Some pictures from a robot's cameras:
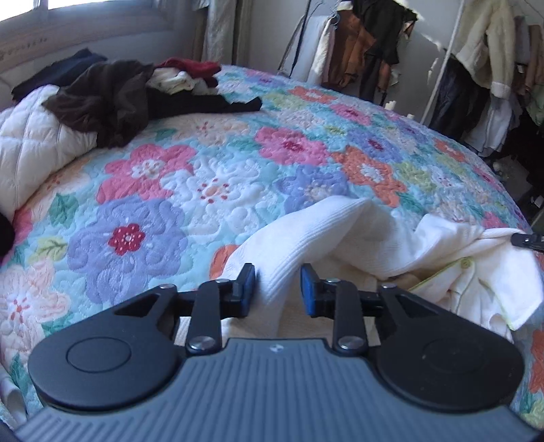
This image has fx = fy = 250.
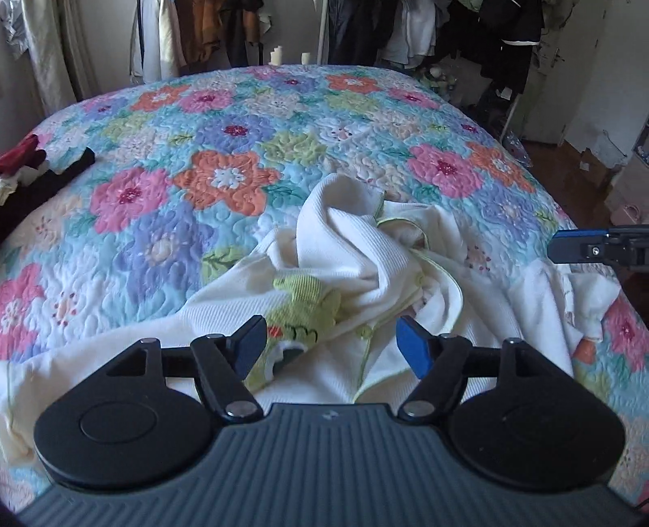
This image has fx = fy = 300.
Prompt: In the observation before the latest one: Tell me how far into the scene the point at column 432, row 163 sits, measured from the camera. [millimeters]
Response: That's 647 mm.

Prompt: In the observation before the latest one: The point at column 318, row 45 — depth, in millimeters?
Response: About 1045 mm from the camera.

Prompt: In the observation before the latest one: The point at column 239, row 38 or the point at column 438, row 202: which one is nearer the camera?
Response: That's the point at column 438, row 202.

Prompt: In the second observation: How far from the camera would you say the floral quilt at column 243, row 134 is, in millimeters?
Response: The floral quilt at column 243, row 134 sits about 560 mm away.

